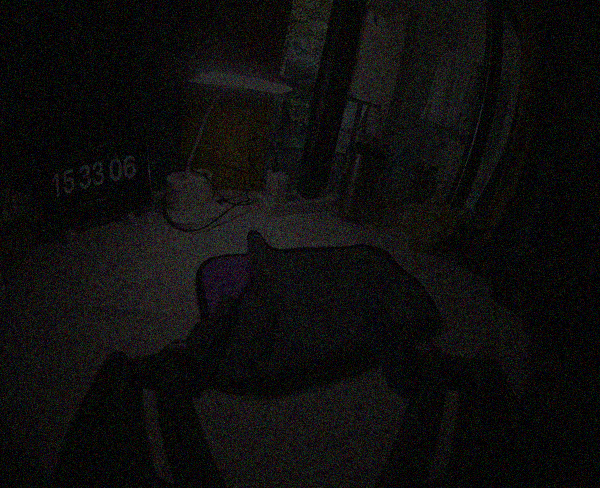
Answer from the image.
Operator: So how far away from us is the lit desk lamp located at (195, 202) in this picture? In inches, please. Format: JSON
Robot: {"value_in": 15.7}
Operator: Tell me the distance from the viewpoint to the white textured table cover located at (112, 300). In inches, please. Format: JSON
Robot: {"value_in": 8.4}
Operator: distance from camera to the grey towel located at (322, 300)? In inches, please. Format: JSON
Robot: {"value_in": 11.0}
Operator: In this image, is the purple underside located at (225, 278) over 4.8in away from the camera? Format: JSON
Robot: {"value": true}
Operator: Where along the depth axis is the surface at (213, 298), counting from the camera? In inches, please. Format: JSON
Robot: {"value_in": 10.1}
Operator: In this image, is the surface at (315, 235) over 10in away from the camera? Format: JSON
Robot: {"value": true}
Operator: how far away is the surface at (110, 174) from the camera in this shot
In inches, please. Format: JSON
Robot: {"value_in": 12.2}
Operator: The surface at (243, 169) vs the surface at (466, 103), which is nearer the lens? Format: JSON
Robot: {"value": "surface at (243, 169)"}
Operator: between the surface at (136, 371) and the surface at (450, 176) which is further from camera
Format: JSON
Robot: {"value": "surface at (450, 176)"}
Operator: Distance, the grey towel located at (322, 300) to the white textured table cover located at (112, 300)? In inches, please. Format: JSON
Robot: {"value_in": 10.7}
